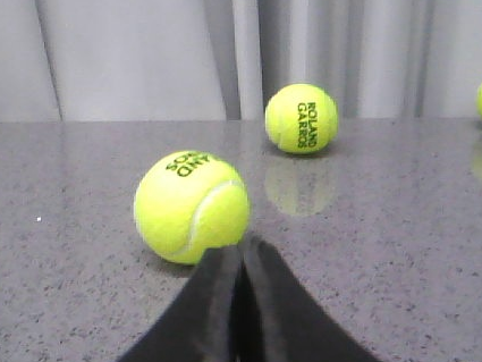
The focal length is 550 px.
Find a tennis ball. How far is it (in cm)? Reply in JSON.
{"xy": [191, 207], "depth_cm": 30.6}
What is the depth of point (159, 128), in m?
0.640
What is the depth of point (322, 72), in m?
0.659
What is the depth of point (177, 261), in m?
0.326
